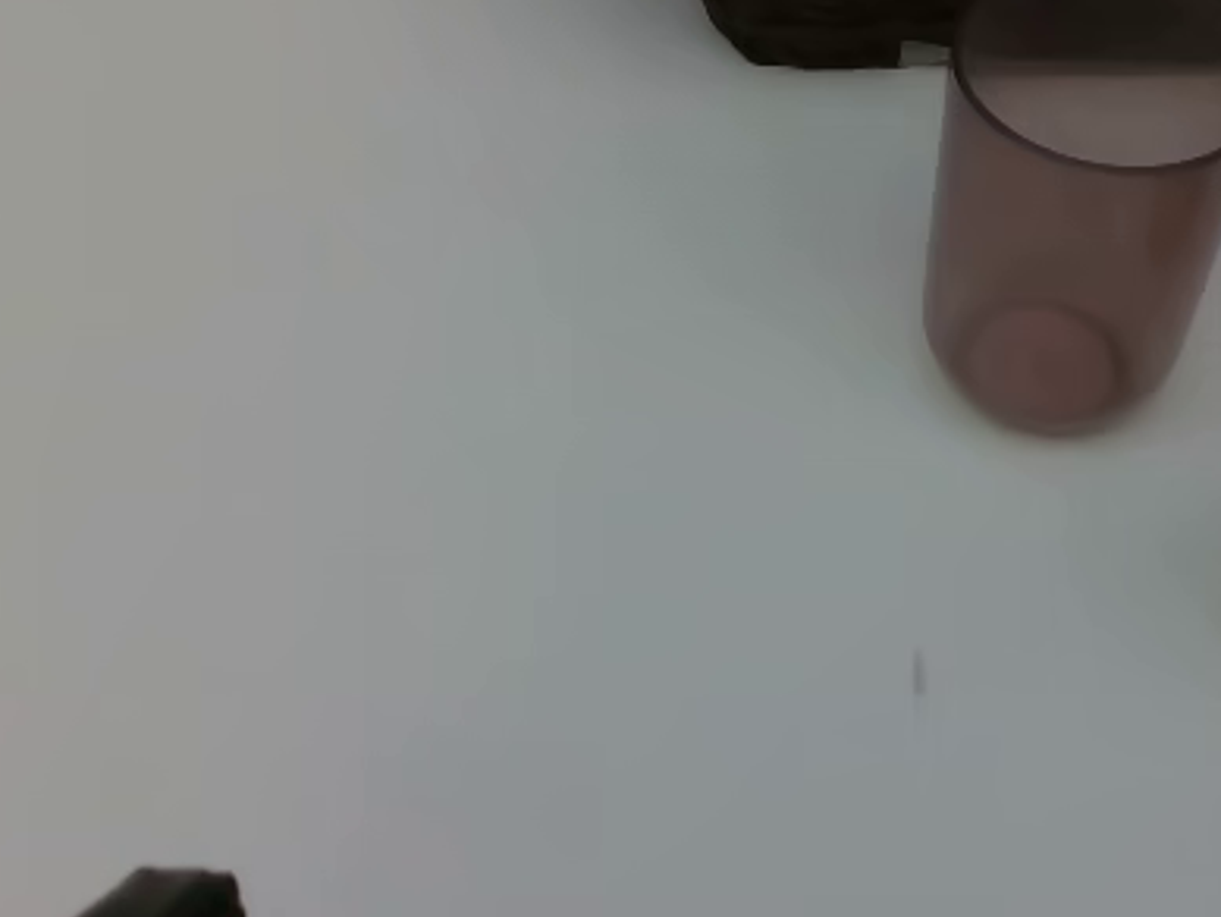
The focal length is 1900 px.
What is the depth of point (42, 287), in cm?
46.8
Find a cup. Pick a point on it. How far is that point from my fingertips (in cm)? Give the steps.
Where the fingertips would meet: at (872, 915), depth ~ 12.4 cm
Cup: at (1097, 193), depth ~ 38.2 cm
Forward = object depth - fingertip depth = 38.2 - 12.4 = 25.8 cm
Right of the fingertips ~ 5.2 cm
Down from the fingertips ~ -8.2 cm
Straight-line distance = sqrt(forward**2 + right**2 + down**2) = sqrt(25.8**2 + 5.2**2 + (-8.2)**2) = 27.6 cm
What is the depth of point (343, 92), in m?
0.515
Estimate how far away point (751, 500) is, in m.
0.445
